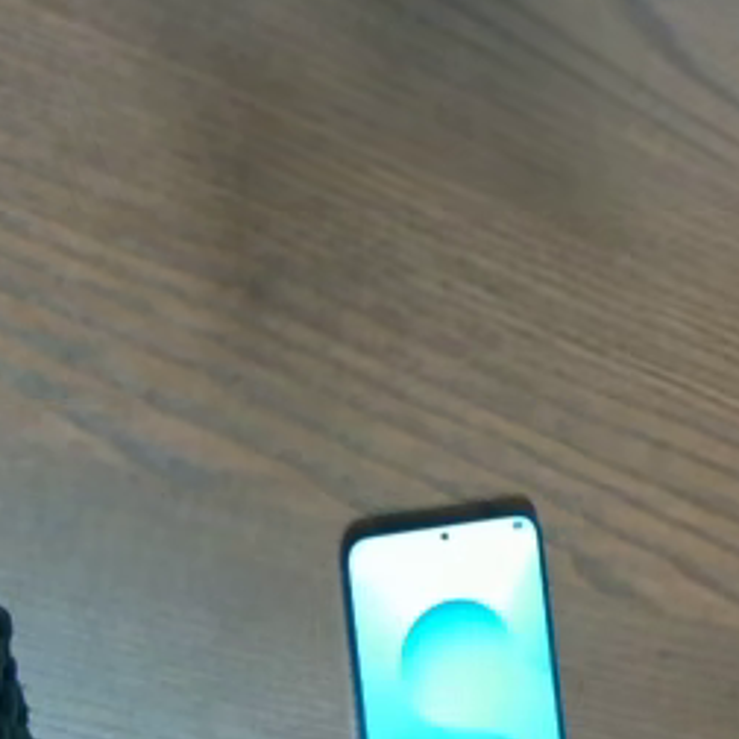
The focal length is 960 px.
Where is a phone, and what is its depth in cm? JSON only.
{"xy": [447, 567], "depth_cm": 34.2}
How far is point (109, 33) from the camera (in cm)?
33.0
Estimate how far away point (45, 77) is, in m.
0.321
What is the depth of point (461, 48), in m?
0.374
